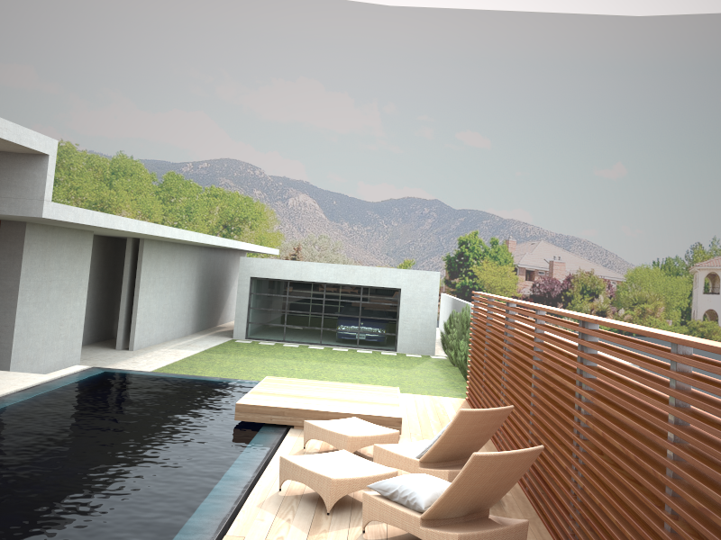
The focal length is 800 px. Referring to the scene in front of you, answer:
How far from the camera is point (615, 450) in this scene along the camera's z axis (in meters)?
5.03

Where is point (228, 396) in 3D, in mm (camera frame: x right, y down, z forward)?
(-1901, 1809, 11638)

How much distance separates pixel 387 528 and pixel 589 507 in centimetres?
164

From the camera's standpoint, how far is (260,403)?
9841mm

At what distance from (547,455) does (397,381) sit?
42.0 ft

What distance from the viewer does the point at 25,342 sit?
1469cm

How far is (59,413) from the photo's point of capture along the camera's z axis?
9516 mm

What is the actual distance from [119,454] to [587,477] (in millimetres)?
4563

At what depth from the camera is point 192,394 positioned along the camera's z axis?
11.6 m

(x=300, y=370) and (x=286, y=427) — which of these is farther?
(x=300, y=370)

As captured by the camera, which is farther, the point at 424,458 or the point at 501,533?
the point at 424,458

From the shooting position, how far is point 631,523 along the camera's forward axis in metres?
4.51

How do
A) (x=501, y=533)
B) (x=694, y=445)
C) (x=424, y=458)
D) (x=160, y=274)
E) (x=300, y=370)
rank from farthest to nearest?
(x=160, y=274) → (x=300, y=370) → (x=424, y=458) → (x=501, y=533) → (x=694, y=445)

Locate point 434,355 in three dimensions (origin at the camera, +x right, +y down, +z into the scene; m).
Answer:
(2.46, 2.80, 26.91)

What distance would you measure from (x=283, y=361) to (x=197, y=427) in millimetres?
12428

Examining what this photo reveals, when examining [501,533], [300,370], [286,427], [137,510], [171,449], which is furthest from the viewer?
[300,370]

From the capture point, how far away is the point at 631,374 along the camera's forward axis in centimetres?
462

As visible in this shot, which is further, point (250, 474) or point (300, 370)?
point (300, 370)

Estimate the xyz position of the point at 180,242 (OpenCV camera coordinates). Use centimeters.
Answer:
(-531, -81, 2344)

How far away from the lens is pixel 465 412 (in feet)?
23.0

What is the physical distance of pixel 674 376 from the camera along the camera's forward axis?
3.95 metres

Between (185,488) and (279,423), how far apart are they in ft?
9.28

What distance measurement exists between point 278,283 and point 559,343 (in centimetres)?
2118
